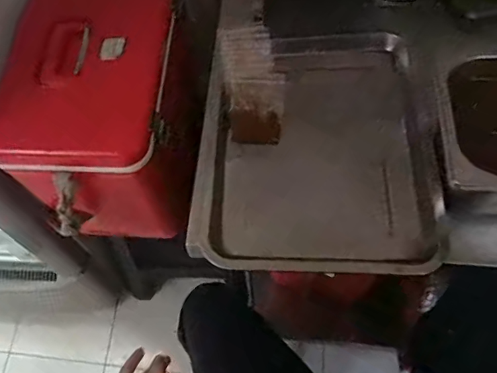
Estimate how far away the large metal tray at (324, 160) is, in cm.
58.2
